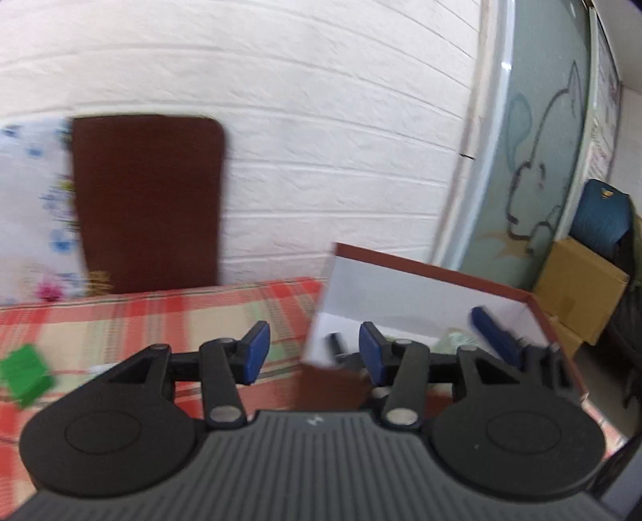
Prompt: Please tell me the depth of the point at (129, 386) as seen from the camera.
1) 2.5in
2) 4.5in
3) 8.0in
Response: 1

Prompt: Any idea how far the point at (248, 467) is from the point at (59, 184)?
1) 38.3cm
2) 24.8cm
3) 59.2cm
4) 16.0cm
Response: 1

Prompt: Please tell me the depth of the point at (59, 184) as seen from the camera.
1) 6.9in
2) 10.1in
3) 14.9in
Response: 2

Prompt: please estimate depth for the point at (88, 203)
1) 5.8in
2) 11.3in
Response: 2

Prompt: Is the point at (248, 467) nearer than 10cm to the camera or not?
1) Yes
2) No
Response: 1

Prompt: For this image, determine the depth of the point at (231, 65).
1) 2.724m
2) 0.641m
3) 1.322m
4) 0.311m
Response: 4

